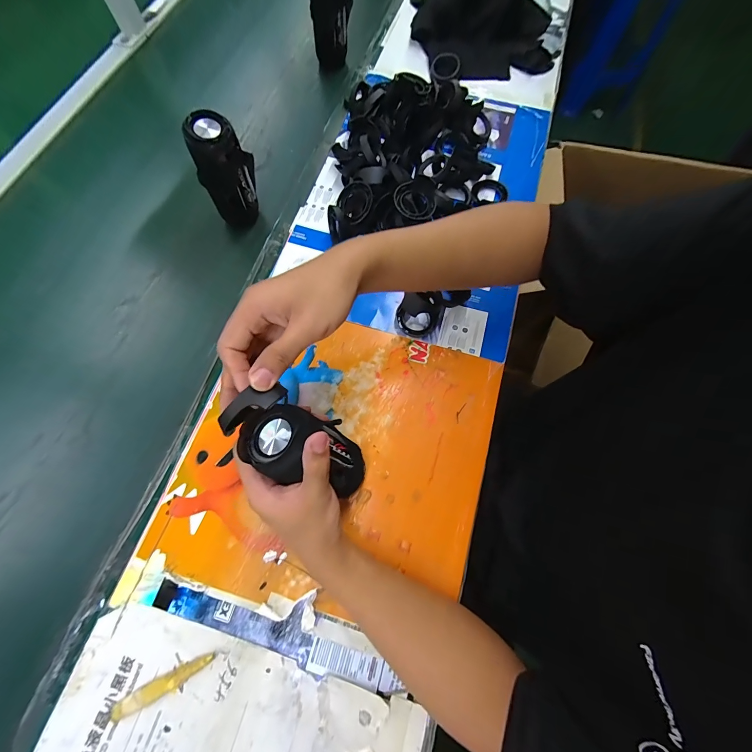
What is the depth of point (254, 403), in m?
0.259
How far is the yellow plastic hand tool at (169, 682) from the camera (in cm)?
33.4
